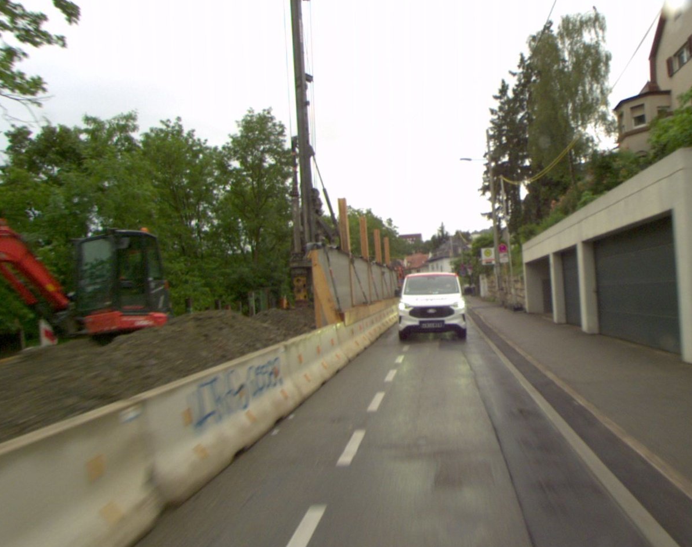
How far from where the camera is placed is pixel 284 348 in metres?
9.26

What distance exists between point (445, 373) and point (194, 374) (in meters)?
4.63

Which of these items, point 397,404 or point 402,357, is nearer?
point 397,404

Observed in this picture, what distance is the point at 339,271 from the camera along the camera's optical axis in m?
13.8

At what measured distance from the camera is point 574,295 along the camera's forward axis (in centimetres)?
1443

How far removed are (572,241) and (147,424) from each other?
38.5ft

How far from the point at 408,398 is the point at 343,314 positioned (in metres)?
6.26

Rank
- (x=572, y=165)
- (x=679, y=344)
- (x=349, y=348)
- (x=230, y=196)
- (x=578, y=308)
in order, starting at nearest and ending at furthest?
1. (x=679, y=344)
2. (x=349, y=348)
3. (x=578, y=308)
4. (x=572, y=165)
5. (x=230, y=196)

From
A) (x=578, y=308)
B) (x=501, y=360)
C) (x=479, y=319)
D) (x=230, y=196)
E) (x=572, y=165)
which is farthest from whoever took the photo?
(x=230, y=196)

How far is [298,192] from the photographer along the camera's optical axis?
113 feet

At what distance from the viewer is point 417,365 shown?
419 inches

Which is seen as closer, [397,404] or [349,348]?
[397,404]

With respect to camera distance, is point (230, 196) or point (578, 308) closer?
point (578, 308)

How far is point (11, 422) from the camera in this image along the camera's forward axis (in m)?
4.36

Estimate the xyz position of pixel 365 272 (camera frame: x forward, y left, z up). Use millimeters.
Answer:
(18578, -858, -6)

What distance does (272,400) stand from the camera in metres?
6.79

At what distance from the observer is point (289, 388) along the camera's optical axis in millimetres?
7515

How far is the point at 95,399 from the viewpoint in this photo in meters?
5.11

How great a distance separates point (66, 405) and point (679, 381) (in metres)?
7.37

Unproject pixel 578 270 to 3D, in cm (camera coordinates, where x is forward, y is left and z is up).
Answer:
(1254, -594, 8)

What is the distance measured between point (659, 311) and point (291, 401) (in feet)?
20.8

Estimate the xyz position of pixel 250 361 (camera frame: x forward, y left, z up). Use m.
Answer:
(7.74, 1.24, -1.24)

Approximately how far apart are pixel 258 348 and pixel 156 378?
2189 mm
